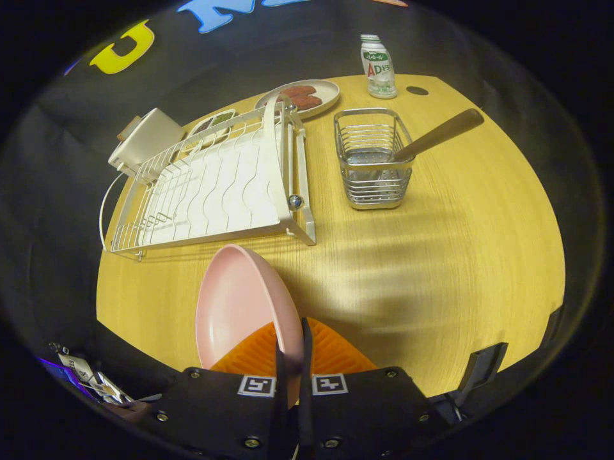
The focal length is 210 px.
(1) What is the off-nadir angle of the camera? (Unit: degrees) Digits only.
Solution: 30
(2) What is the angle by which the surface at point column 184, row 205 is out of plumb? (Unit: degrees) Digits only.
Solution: 85
